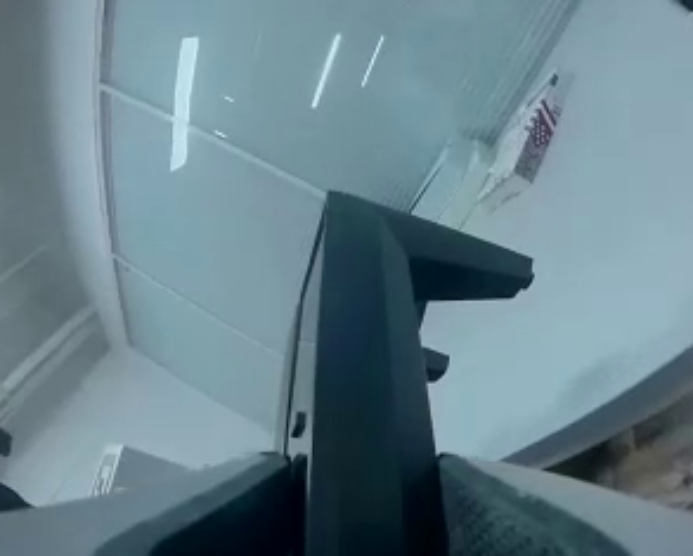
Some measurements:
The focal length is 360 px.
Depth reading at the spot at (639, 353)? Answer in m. Roughly 0.17 m
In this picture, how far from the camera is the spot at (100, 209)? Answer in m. Roughly 1.84 m
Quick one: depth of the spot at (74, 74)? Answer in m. Roughly 1.38 m
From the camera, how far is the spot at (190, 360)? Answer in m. Roughly 2.50 m
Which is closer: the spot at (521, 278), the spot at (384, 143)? The spot at (521, 278)
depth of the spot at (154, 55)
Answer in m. Roughly 1.22 m
